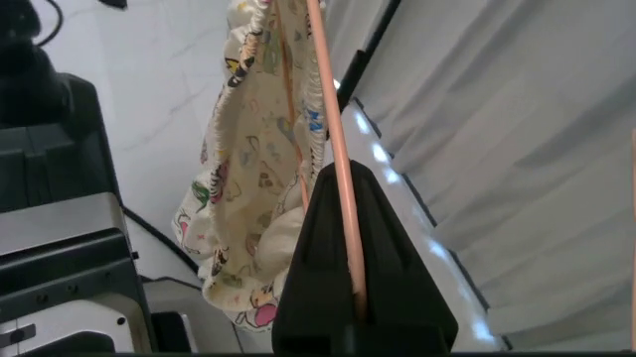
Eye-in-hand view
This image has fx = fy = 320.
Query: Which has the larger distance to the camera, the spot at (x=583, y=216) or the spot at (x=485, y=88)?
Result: Depth comparison of the spot at (x=583, y=216) and the spot at (x=485, y=88): the farther is the spot at (x=485, y=88).
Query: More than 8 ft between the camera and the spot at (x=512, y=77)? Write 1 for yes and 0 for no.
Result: 0
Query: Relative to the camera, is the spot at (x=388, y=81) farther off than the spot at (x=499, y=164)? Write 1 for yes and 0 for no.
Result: 1
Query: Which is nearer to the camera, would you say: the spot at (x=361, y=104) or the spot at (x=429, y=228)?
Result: Comparing the spot at (x=361, y=104) with the spot at (x=429, y=228), the nearer to the camera is the spot at (x=429, y=228).
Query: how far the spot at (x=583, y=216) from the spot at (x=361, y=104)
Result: The real-world distance between the spot at (x=583, y=216) and the spot at (x=361, y=104) is approximately 3.8 ft.
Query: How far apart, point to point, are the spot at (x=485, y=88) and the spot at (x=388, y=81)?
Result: The direct distance between the spot at (x=485, y=88) and the spot at (x=388, y=81) works out to 1.8 ft.
